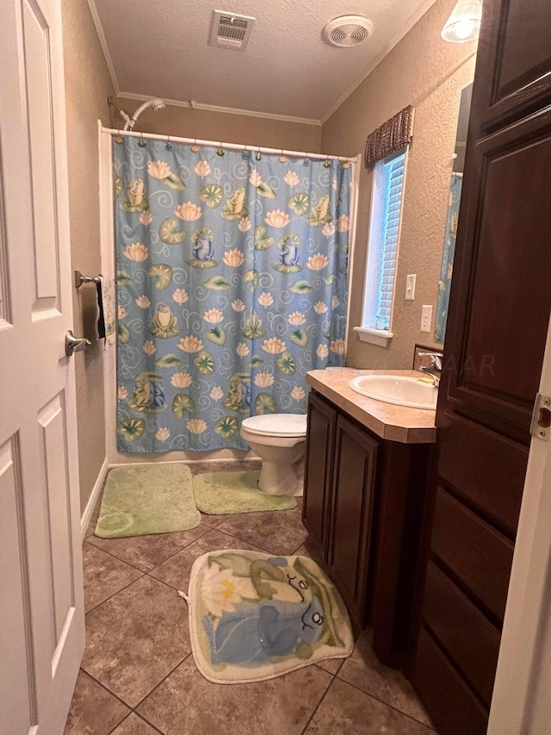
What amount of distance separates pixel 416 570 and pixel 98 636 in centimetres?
107

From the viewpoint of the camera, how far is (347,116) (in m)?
2.71

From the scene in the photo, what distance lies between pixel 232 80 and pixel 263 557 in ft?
9.28

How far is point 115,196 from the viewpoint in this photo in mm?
2395

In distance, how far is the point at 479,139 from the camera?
95 centimetres

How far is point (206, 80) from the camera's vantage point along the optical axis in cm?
264

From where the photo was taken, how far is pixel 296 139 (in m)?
3.19

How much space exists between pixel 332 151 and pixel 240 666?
3071mm

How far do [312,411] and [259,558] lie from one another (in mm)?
692

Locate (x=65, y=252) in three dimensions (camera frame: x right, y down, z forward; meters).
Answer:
(-0.54, -0.30, 1.05)

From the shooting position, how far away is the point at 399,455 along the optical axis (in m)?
1.17

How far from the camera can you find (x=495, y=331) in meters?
0.89

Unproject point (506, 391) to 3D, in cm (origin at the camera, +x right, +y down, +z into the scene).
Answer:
(49, 5, 86)

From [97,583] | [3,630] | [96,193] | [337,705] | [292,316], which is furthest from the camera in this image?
[292,316]

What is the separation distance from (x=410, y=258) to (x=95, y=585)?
200 cm

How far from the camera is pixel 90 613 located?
1455mm

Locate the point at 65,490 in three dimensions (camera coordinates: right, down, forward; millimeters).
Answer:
(-557, 326, 1074)

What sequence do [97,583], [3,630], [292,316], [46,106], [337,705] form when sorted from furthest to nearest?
[292,316] → [97,583] → [337,705] → [46,106] → [3,630]

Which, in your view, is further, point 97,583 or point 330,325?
point 330,325

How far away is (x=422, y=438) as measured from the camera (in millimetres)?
1111

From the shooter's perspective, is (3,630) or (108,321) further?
(108,321)

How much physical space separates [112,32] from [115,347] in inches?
67.5

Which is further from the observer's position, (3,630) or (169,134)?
(169,134)
